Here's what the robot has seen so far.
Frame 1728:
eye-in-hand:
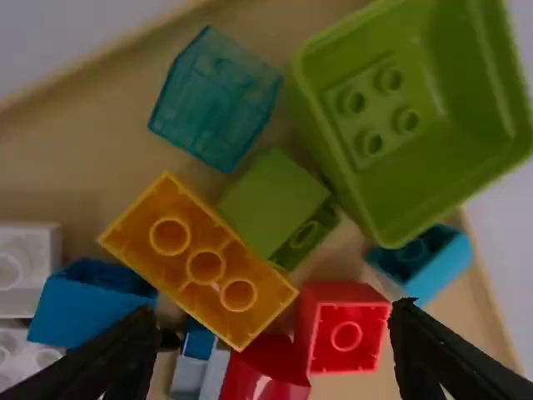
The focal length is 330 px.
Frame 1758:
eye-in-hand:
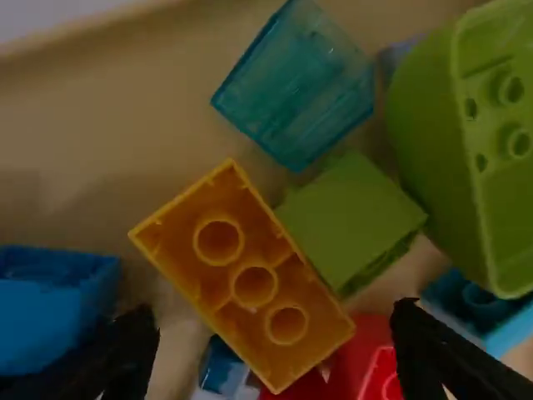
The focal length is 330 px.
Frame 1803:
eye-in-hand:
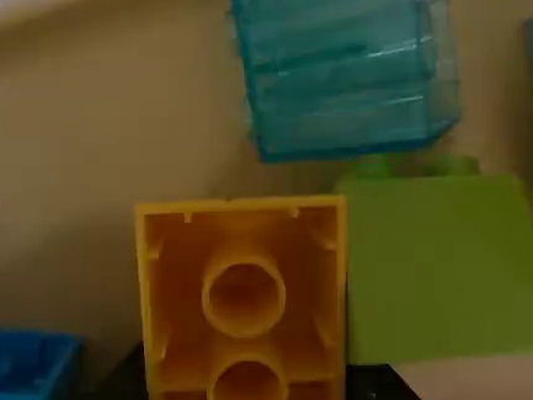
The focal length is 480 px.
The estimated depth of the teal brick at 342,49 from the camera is 3.1 in.
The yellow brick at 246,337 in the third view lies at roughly 2.9 in from the camera.
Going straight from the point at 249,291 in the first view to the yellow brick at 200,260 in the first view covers 0.9 in.
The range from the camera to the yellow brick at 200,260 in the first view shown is 4.7 in.
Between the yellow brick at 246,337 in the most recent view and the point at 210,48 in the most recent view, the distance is 2.1 in.
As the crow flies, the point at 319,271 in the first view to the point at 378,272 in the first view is 1.0 in.
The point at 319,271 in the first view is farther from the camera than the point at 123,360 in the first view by 3.0 in.
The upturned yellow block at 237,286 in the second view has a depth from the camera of 3.6 in.
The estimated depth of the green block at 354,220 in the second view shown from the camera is 3.6 in.
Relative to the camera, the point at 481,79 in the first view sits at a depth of 4.1 in.
